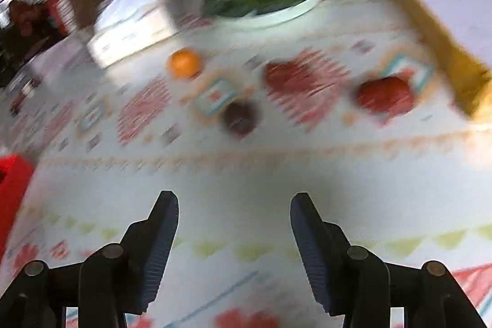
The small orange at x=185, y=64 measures 3.6 centimetres across.
